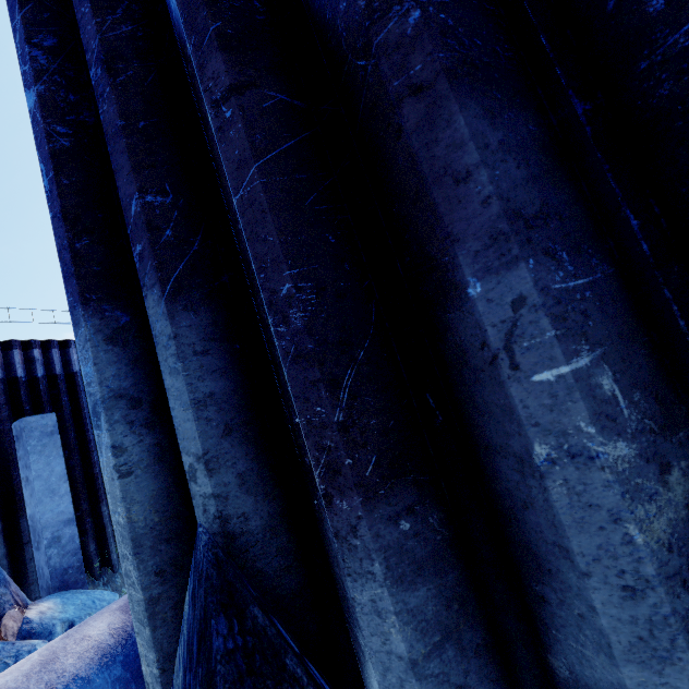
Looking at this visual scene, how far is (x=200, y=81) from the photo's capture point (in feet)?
3.45

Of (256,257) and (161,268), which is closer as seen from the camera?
(256,257)

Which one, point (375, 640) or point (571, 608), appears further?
point (375, 640)

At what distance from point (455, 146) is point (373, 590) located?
38.7 inches

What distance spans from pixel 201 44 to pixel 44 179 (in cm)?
105

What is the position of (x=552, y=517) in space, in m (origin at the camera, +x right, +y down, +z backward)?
(0.38, 0.32, -0.64)

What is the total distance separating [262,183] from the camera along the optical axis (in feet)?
3.11

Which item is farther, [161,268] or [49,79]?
[49,79]

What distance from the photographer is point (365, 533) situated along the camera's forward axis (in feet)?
2.67

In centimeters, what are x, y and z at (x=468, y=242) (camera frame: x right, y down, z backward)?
(25, -20, -69)

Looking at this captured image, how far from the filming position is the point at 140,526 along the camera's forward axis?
1.30 metres

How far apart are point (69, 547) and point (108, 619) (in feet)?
27.2

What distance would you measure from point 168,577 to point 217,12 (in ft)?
6.16

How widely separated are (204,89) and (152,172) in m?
0.37

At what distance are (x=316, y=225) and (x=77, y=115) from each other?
1486 mm

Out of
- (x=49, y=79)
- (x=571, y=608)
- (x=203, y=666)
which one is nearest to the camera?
(x=571, y=608)

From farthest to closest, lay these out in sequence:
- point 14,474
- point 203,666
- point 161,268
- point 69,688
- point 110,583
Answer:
point 14,474
point 110,583
point 69,688
point 161,268
point 203,666

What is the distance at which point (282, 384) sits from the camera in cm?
101

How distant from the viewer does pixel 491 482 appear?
0.78 meters

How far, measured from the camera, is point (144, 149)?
125 cm

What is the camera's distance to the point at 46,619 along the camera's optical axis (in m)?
5.05

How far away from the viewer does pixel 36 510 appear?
7484 millimetres

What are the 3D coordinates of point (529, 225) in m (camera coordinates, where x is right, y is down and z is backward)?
(0.35, -0.23, -0.67)
